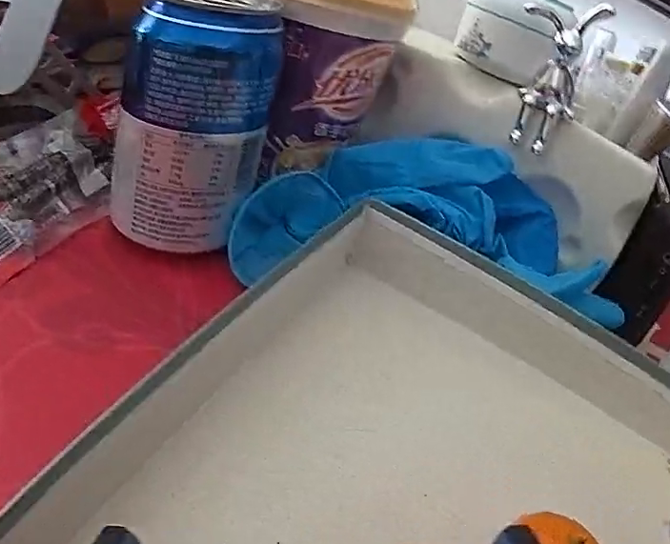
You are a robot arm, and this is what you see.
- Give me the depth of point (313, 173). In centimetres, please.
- Approximately 26.0 centimetres.
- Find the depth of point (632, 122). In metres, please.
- About 0.264 metres.
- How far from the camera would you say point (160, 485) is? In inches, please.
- I'd say 6.2 inches.
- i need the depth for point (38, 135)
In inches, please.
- Its depth is about 10.0 inches.
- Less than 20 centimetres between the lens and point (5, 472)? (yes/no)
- yes
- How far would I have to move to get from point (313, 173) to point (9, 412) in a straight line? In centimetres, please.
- The distance is about 16.1 centimetres.
